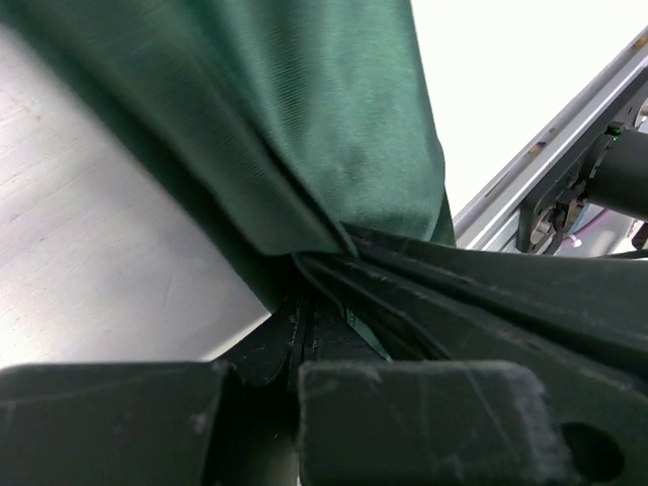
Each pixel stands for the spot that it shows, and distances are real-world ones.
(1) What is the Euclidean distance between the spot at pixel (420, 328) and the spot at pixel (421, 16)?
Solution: Close to 10.9 centimeters.
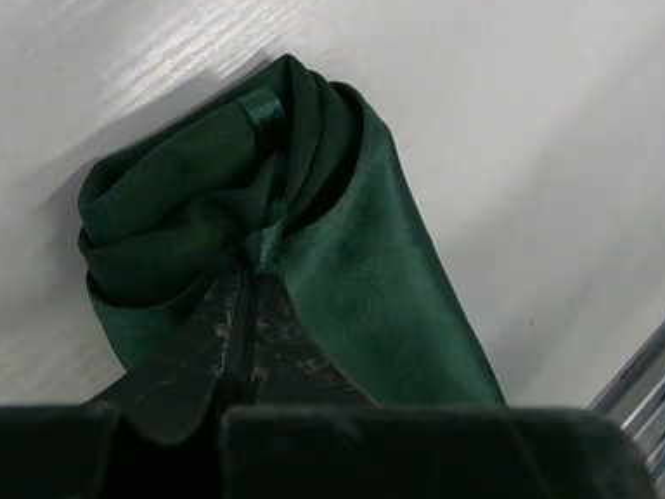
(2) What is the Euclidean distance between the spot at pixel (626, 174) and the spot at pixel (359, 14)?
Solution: Close to 15.5 centimeters.
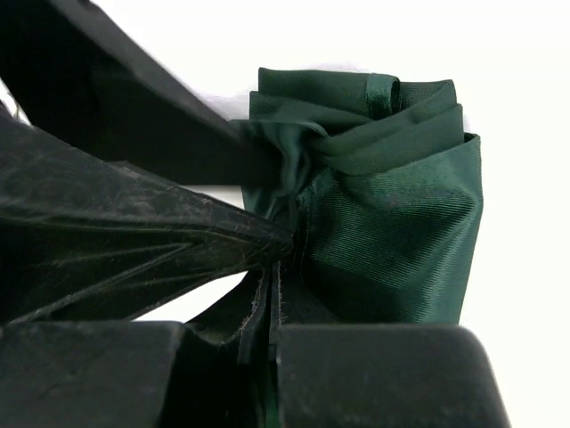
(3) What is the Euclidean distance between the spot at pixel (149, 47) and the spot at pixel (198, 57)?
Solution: Close to 2.9 centimeters.
